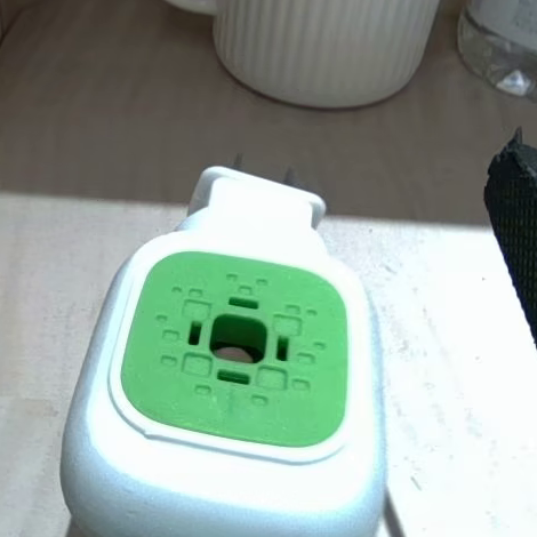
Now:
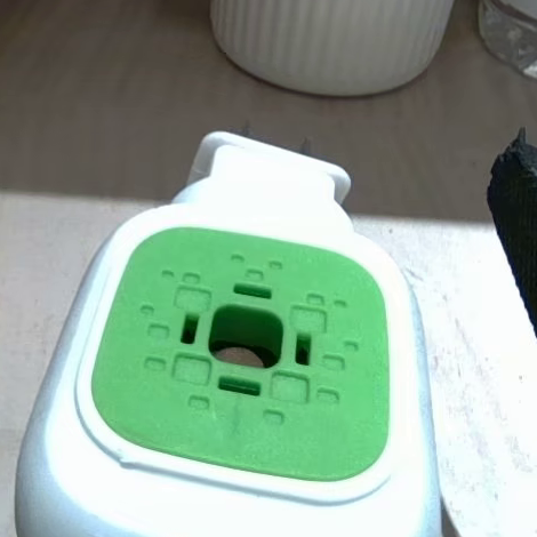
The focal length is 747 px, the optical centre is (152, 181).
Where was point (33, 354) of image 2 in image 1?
[59, 336]
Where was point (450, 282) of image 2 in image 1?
[421, 276]
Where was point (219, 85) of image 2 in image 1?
[221, 97]
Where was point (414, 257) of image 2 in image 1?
[390, 254]
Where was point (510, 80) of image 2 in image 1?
[484, 93]
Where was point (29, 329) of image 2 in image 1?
[54, 314]
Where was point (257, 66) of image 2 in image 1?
[255, 80]
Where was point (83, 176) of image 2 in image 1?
[99, 180]
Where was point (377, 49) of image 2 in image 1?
[363, 67]
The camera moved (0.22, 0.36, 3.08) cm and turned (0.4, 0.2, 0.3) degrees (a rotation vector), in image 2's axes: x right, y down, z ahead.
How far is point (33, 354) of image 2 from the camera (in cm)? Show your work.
In image 1: (59, 336)
Lens distortion: small
Corrected for the turn = (59, 336) rotated by (-0.4, -0.2, -0.3) degrees = (57, 342)
Disparity in x = 57 - 33 = 24 px
Pixels from centre = 57 - 152 = -95 px
Depth = (focal length * move right - pixels from centre * move ahead) / disparity = (747 * 0.22 - (-95) * 3.08) / 24 = (164.34 - (-292.6)) / 24 = 456.94 / 24 = 19.0 cm
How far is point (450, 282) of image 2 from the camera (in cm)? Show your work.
In image 1: (421, 276)
Lens distortion: small
Corrected for the turn = (421, 276) rotated by (-0.4, -0.2, -0.3) degrees = (419, 280)
Disparity in x = 419 - 450 = -31 px
Pixels from centre = 419 - 152 = 267 px
Depth = (focal length * move right - pixels from centre * move ahead) / disparity = (747 * 0.22 - 267 * 3.08) / (-31) = (164.34 - 822.36) / (-31) = -658.02 / (-31) = 21.2 cm
